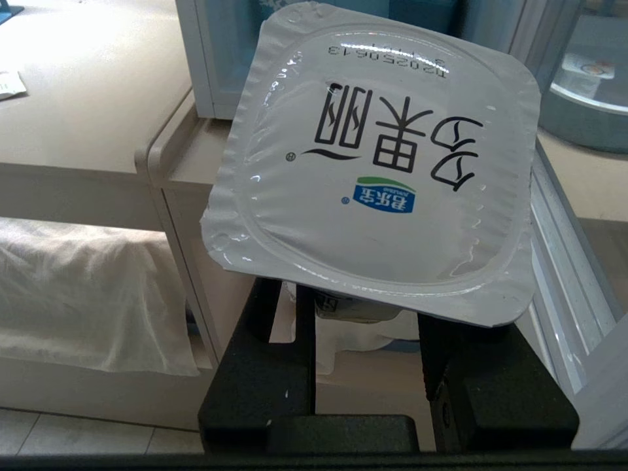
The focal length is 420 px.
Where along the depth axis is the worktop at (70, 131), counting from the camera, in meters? That's 0.544 meters.
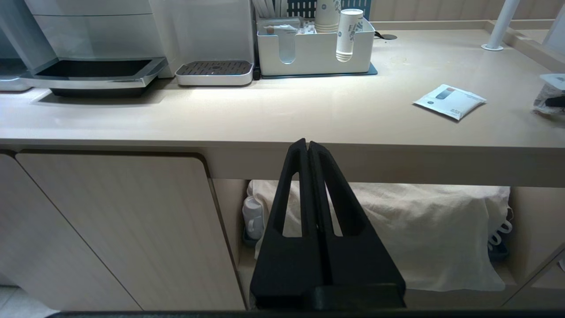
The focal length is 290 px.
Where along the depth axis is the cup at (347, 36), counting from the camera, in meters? That's 0.675 meters.
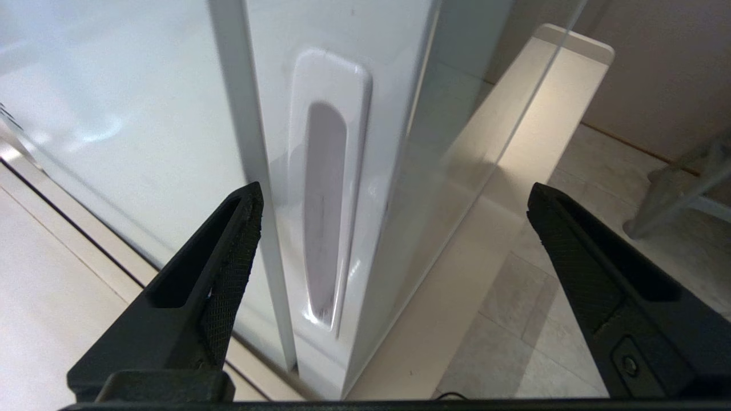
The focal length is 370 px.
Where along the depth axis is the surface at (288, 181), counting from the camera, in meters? That's 0.127 meters.
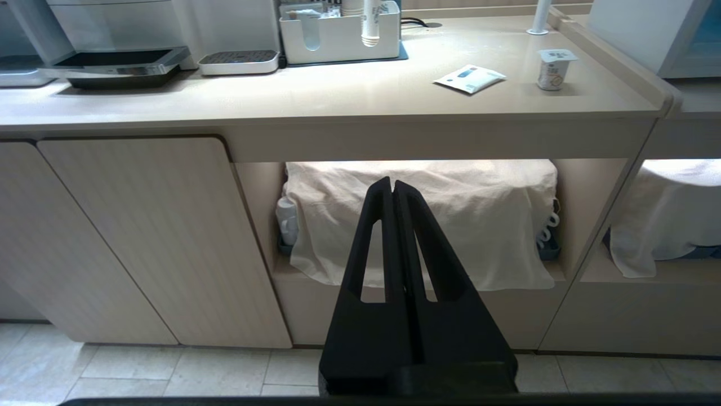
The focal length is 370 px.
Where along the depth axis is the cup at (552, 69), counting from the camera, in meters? That's 0.690 meters.
